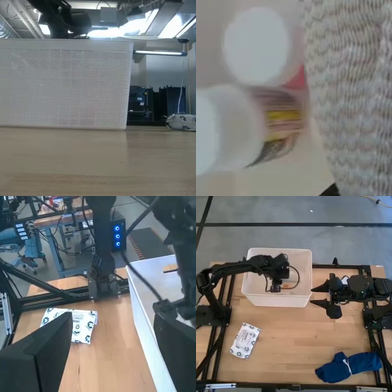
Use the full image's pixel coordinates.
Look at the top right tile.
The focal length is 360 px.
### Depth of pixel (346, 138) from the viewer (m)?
0.074 m.

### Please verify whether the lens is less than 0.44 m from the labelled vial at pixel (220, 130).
Yes.

